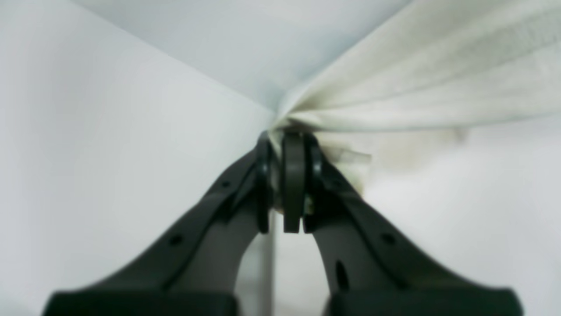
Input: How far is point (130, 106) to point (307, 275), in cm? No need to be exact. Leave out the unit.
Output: 57
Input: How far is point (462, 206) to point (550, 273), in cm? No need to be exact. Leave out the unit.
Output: 10
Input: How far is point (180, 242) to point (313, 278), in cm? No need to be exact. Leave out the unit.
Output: 44
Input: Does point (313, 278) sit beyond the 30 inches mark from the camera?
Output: no
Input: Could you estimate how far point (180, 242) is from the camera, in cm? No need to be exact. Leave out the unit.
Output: 6
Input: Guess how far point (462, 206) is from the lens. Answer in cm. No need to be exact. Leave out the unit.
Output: 30
